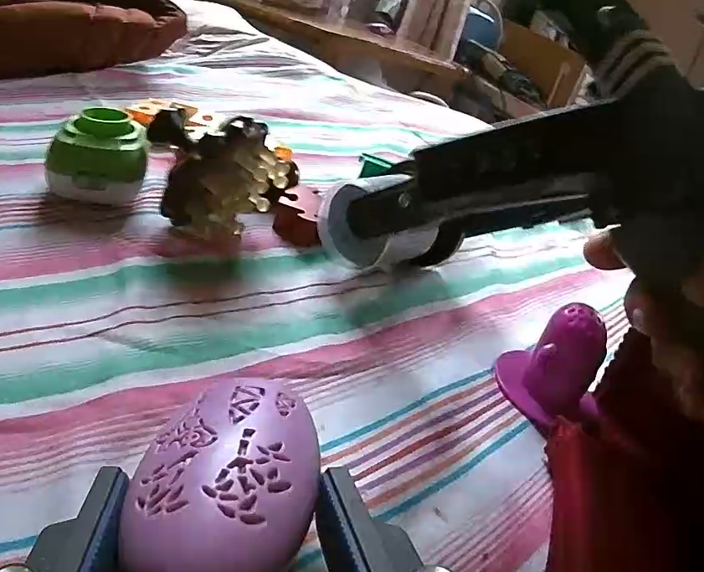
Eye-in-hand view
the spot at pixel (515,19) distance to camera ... 2.10 metres
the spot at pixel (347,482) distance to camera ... 0.11 metres
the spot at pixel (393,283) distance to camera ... 0.27 metres
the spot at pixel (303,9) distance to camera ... 1.17 metres
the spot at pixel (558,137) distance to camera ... 0.14 metres
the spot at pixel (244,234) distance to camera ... 0.26 metres
